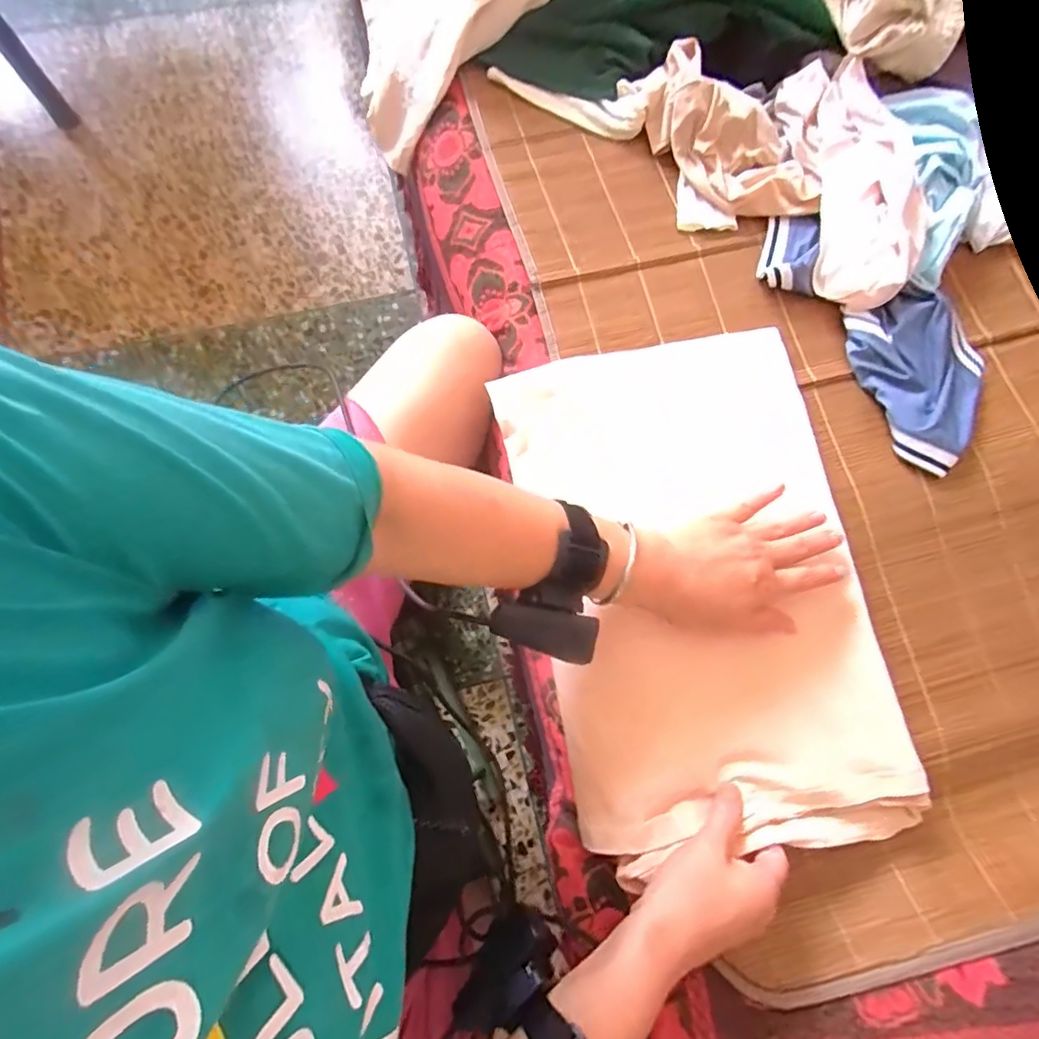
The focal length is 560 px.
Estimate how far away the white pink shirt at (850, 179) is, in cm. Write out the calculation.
Edge pixels: (817, 59), (876, 307)
Physical size ~ 24.5 cm
Size in the image = sqrt((876 - 817)**2 + (307 - 59)**2) = 255 px
Depth = focal length * physical size / size in the image = 560 * 24.5 / 255 = 53.8 cm
